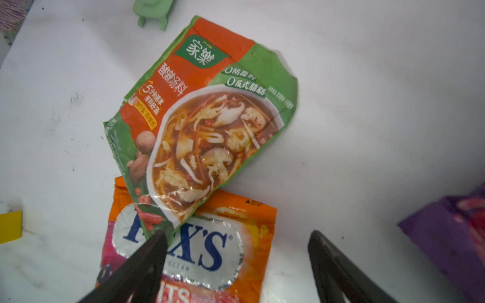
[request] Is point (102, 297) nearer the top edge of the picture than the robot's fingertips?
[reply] No.
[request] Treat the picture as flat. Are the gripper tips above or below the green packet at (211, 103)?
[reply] The gripper tips appear below the green packet at (211, 103) in the picture.
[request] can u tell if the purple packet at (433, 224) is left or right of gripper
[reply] Right.
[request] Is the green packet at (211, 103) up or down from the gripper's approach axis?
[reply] It's up.
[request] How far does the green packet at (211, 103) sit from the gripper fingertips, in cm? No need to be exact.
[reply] It's 9 centimetres.
